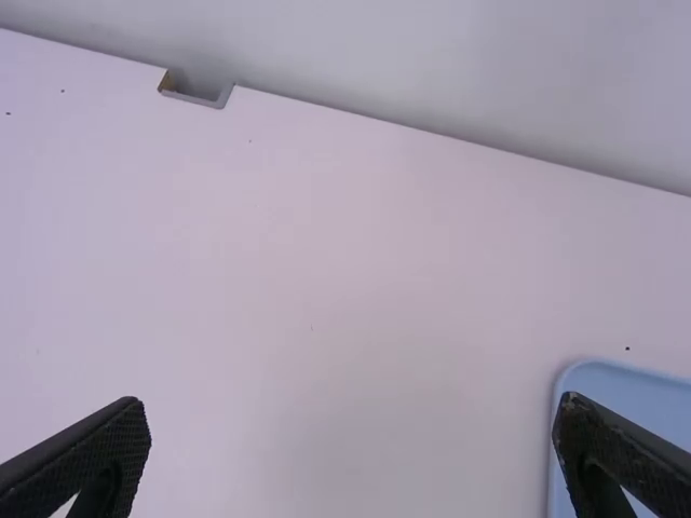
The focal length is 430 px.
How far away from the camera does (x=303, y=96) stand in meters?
0.421

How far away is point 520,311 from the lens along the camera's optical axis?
1.103 ft

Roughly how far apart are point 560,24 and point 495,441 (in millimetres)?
304

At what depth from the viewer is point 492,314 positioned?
1.093 ft

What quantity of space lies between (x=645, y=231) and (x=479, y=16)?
0.237 meters

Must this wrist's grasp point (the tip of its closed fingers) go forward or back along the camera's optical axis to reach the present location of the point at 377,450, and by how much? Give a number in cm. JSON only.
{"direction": "forward", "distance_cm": 19.5}

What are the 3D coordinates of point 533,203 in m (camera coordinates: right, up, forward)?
(0.167, 0.054, 0.376)

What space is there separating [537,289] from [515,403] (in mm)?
94

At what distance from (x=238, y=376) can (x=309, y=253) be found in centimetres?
10.8

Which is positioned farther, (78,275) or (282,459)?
(78,275)

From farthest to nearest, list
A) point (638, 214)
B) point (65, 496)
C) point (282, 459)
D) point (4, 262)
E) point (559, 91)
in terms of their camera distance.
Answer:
point (638, 214) → point (559, 91) → point (4, 262) → point (282, 459) → point (65, 496)

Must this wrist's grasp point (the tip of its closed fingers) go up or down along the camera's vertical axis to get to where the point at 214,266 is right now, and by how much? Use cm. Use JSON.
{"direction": "up", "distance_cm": 3.3}

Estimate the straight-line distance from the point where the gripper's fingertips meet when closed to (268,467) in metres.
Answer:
0.218

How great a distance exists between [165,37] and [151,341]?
0.287 m

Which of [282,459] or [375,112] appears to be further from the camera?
[375,112]

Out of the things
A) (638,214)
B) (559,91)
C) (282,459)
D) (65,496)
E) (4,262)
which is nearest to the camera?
(65,496)

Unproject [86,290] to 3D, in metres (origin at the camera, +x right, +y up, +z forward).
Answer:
(-0.195, -0.020, 0.315)

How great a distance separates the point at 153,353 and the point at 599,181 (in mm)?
409

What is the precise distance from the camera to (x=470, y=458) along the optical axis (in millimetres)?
292

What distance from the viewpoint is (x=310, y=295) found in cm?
32.7

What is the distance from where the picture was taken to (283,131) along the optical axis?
1.259ft

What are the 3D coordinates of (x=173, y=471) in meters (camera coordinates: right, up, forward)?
(-0.114, -0.136, 0.275)

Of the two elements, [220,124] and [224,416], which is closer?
[224,416]

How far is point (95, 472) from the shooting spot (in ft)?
0.251

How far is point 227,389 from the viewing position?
0.297 m

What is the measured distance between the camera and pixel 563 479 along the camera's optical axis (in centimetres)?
28.8

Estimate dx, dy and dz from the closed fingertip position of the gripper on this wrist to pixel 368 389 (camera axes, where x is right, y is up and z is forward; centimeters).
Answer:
(1.5, -5.5, 20.9)
